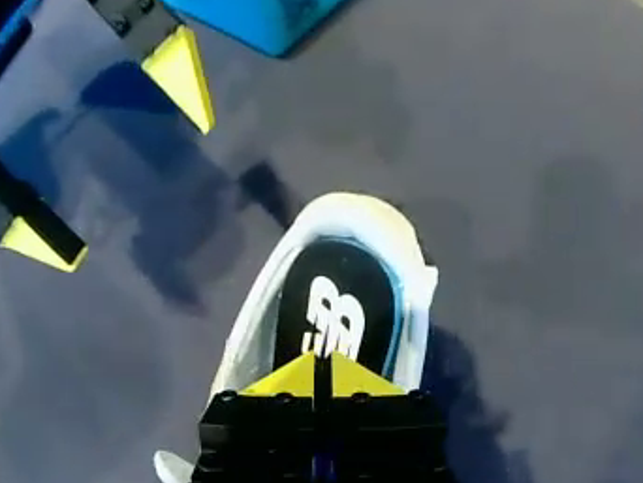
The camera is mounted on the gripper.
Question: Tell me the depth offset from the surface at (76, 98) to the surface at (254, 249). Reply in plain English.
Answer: Estimated -7.8 centimetres.

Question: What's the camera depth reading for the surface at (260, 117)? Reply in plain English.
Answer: 30.9 centimetres, roughly.

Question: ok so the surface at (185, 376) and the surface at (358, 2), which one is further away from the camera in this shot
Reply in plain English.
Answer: That's the surface at (358, 2).

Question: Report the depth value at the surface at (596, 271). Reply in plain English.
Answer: 23.7 centimetres from the camera.

